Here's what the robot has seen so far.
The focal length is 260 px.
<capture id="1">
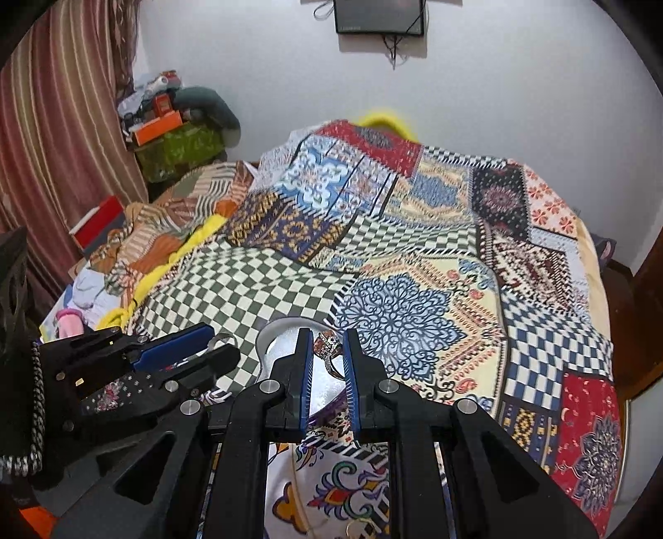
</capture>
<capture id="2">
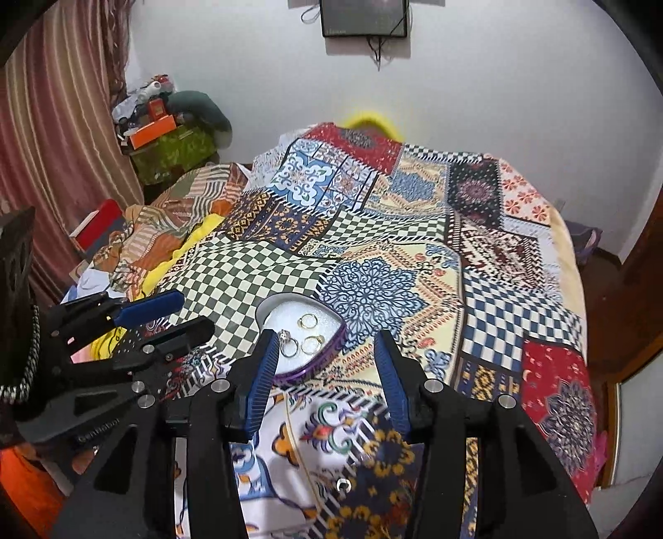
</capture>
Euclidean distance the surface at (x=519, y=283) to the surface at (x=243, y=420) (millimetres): 399
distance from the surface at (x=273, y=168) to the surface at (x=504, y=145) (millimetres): 1193
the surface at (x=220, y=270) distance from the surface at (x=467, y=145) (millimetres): 1305
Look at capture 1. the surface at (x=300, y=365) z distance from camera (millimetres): 91
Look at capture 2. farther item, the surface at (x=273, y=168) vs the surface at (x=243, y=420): surface at (x=273, y=168)
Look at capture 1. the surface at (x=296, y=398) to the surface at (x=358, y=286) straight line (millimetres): 203
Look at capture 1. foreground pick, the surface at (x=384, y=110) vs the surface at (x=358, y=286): surface at (x=358, y=286)
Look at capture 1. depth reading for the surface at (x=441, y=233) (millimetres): 332
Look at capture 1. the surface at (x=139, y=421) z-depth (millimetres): 73
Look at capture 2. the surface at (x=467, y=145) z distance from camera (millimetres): 1040
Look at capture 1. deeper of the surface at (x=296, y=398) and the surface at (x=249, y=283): surface at (x=249, y=283)
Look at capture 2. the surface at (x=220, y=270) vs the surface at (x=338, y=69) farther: surface at (x=338, y=69)
